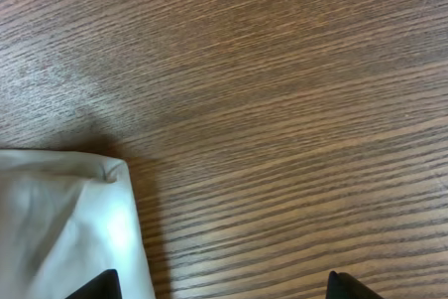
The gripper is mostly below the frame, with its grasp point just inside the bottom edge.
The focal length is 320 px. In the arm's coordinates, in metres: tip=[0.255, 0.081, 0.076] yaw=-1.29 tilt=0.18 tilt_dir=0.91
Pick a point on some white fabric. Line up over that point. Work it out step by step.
White fabric: pixel (28, 224)
Going straight down, the gripper lands at: (248, 186)
Error right in the picture ≈ -0.134 m
Error up in the picture ≈ -0.029 m
Picture right, in the arm's axes = (cos(yaw), sin(yaw)) = (cos(-1.29), sin(-1.29)) = (0.277, -0.961)
Picture up, in the arm's axes = (-sin(yaw), cos(yaw)) = (0.961, 0.277)
Move = error right × picture right + error up × picture up = -0.134 × (0.277, -0.961) + (-0.029) × (0.961, 0.277) = (-0.065, 0.121) m
New position = tip + move = (0.255, 0.081) + (-0.065, 0.121) = (0.190, 0.202) m
Length of the move = √((-0.065)² + 0.121²) = 0.137 m
Already lined up (within 0.02 m)? 0.137 ≥ 0.02, so no
